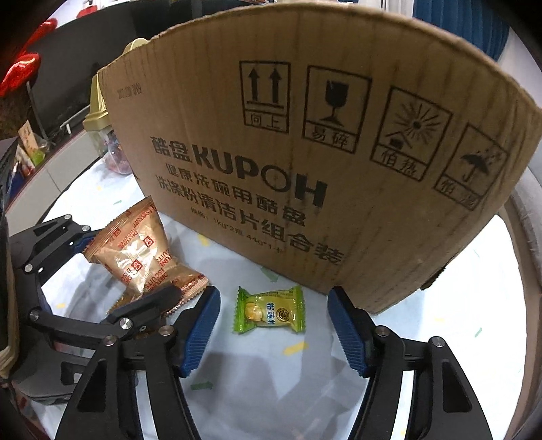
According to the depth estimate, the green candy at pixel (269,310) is 4.8 in from the camera.
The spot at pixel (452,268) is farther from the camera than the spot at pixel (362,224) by 2.9 in.
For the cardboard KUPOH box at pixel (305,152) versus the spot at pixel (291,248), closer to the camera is the cardboard KUPOH box at pixel (305,152).
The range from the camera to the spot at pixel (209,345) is 4.7 in.
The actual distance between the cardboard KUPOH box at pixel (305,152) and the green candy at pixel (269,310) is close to 3.7 in.
